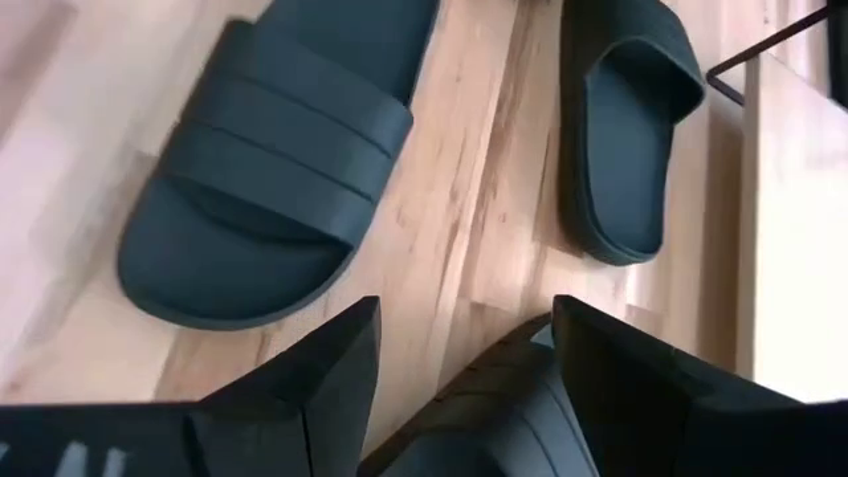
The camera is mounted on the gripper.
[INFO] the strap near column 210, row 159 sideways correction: 9.6 cm to the left
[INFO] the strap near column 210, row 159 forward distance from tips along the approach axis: 6.7 cm
